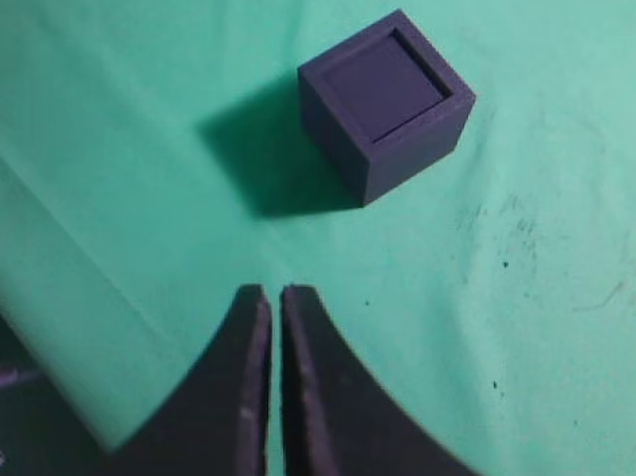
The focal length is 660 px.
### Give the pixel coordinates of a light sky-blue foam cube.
Not in frame

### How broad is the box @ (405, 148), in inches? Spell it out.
Four inches

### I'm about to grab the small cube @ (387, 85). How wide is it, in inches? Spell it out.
Four inches

